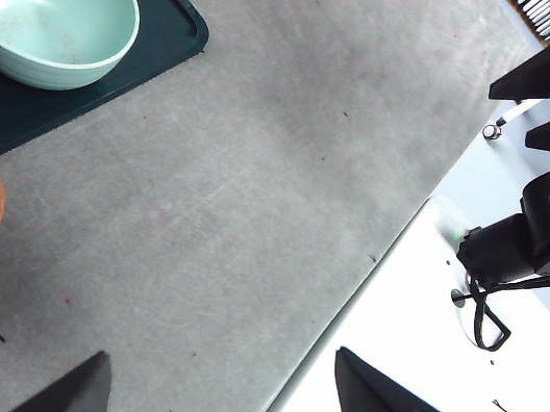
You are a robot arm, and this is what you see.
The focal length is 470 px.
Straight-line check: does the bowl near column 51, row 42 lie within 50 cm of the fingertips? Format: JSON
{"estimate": true}
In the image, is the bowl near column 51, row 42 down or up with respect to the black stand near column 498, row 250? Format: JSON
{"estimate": "up"}
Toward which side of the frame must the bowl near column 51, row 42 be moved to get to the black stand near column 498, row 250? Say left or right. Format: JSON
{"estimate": "right"}
